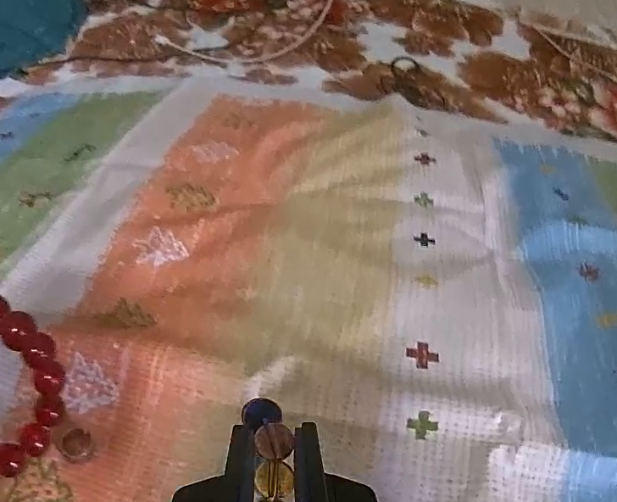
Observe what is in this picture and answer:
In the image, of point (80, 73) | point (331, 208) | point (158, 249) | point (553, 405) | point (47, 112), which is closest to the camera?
point (553, 405)

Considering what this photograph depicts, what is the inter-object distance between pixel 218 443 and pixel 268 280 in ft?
0.41

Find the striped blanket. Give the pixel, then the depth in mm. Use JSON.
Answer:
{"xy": [580, 309], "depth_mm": 339}

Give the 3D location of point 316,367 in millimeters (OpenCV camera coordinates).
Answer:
(5, 63, 280)

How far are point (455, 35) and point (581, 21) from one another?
265 mm

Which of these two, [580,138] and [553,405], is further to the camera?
[580,138]

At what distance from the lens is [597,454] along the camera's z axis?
23.9 cm

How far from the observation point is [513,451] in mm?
240

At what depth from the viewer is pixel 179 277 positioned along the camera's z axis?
349mm

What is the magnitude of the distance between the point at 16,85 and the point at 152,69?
210 millimetres

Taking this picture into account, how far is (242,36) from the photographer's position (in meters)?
0.72

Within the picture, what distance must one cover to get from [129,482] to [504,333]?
0.24 meters

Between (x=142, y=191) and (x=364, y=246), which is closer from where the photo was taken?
(x=364, y=246)

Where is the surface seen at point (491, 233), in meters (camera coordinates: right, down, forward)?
(0.147, -0.017, 0.403)

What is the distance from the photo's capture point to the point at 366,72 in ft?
2.15

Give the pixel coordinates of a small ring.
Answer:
(76, 444)

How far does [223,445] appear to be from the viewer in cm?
25.4

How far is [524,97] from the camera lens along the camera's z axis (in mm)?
636

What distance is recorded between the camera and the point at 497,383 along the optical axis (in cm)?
28.3
